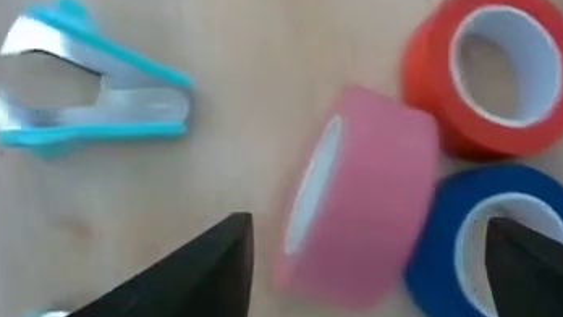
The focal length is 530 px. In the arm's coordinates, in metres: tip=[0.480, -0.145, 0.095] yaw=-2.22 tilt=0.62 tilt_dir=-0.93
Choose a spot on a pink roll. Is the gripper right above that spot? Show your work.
Pink roll: pixel (351, 201)
Where the gripper would land: (346, 245)
Gap right in the image ≈ 0.000 m
Gap up in the image ≈ 0.011 m
Image right, in the arm's axes = (cos(yaw), sin(yaw)) = (cos(-2.22), sin(-2.22)) = (-0.605, -0.797)
Image up, in the arm's axes = (-sin(yaw), cos(yaw)) = (0.797, -0.605)
Move = gap right * image right + gap up * image up = 0.000 * (-0.605, -0.797) + 0.011 * (0.797, -0.605) = (0.009, -0.007) m
New position = tip + move = (0.480, -0.145) + (0.009, -0.007) = (0.489, -0.152) m
Length of the move = sqrt(0.009^2 + (-0.007)^2) = 0.011 m
Lined up (within 0.02 m)? 0.011 < 0.02, so yes
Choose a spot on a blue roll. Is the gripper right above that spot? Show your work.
Blue roll: pixel (447, 290)
Where the gripper would land: (346, 245)
Gap right in the image ≈ 0.036 m
Gap up in the image ≈ -0.011 m
Image right, in the arm's axes = (cos(yaw), sin(yaw)) = (cos(-2.22), sin(-2.22)) = (-0.605, -0.797)
Image up, in the arm's axes = (-sin(yaw), cos(yaw)) = (0.797, -0.605)
Move = gap right * image right + gap up * image up = 0.036 * (-0.605, -0.797) + (-0.011) * (0.797, -0.605) = (-0.031, -0.022) m
New position = tip + move = (0.480, -0.145) + (-0.031, -0.022) = (0.449, -0.167) m
Length of the move = sqrt((-0.031)^2 + (-0.022)^2) = 0.038 m
Lined up (within 0.02 m)? 0.038 >= 0.02, so no
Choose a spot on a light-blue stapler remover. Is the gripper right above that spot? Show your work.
Light-blue stapler remover: pixel (93, 102)
Where the gripper would land: (346, 245)
Gap right in the image ≈ -0.074 m
Gap up in the image ≈ 0.050 m
Image right, in the arm's axes = (cos(yaw), sin(yaw)) = (cos(-2.22), sin(-2.22)) = (-0.605, -0.797)
Image up, in the arm's axes = (-sin(yaw), cos(yaw)) = (0.797, -0.605)
Move = gap right * image right + gap up * image up = -0.074 * (-0.605, -0.797) + 0.050 * (0.797, -0.605) = (0.085, 0.029) m
New position = tip + move = (0.480, -0.145) + (0.085, 0.029) = (0.565, -0.116) m
Length of the move = sqrt(0.085^2 + 0.029^2) = 0.090 m
Lined up (within 0.02 m)? 0.090 >= 0.02, so no
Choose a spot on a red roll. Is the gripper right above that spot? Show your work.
Red roll: pixel (497, 70)
Where the gripper would land: (346, 245)
Gap right in the image ≈ 0.072 m
Gap up in the image ≈ 0.071 m
Image right, in the arm's axes = (cos(yaw), sin(yaw)) = (cos(-2.22), sin(-2.22)) = (-0.605, -0.797)
Image up, in the arm's axes = (-sin(yaw), cos(yaw)) = (0.797, -0.605)
Move = gap right * image right + gap up * image up = 0.072 * (-0.605, -0.797) + 0.071 * (0.797, -0.605) = (0.013, -0.100) m
New position = tip + move = (0.480, -0.145) + (0.013, -0.100) = (0.493, -0.245) m
Length of the move = sqrt(0.013^2 + (-0.100)^2) = 0.101 m
Lined up (within 0.02 m)? 0.101 >= 0.02, so no
